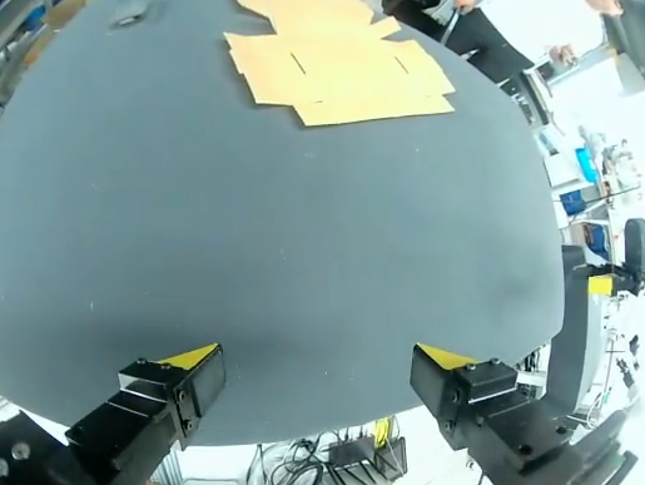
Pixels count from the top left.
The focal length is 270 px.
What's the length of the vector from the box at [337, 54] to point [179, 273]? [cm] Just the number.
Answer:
34.4
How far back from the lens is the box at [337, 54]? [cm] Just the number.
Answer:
30.7
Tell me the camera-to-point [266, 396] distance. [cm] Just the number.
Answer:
19.4
